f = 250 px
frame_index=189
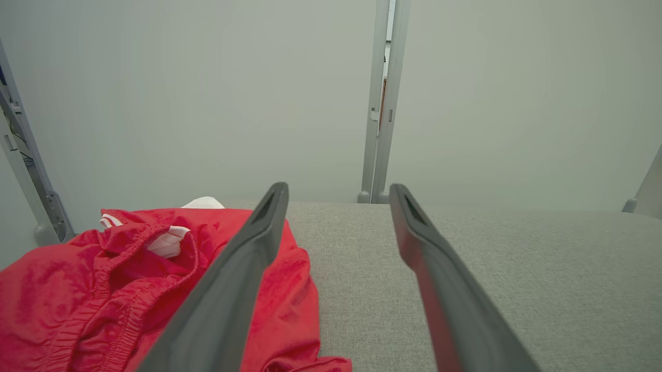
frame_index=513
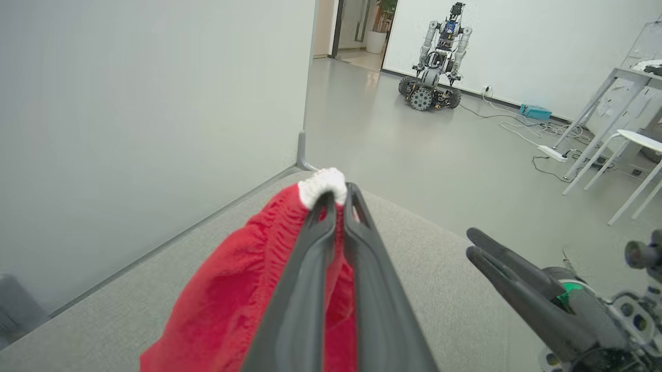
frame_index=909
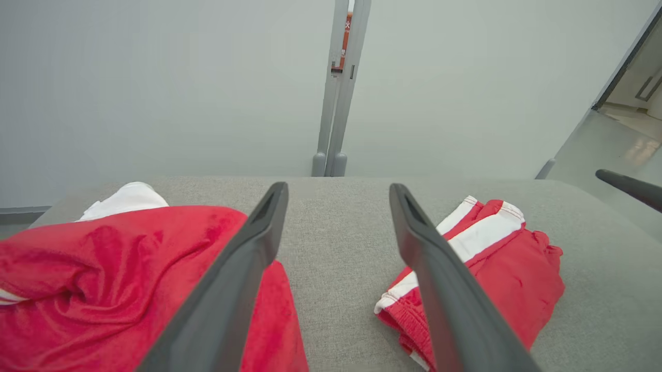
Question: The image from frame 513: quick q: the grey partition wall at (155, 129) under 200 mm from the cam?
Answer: No

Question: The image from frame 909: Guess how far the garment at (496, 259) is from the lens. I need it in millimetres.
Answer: 317 mm

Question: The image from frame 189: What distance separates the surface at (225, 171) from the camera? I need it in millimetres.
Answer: 777 mm

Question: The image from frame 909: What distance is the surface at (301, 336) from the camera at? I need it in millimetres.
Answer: 224 mm

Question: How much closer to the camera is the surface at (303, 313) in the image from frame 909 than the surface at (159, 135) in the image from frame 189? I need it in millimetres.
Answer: 468 mm

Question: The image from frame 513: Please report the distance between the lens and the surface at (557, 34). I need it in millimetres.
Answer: 2763 mm

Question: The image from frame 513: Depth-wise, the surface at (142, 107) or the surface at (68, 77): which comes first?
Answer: The surface at (68, 77)

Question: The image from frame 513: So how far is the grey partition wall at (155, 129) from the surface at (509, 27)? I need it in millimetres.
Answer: 3842 mm

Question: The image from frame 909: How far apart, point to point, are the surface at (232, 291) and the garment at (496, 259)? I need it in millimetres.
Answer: 353 mm

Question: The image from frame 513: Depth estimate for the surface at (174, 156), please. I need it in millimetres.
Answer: 658 mm

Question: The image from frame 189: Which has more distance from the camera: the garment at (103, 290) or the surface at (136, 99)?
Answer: The surface at (136, 99)

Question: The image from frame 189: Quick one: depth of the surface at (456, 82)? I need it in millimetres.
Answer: 694 mm

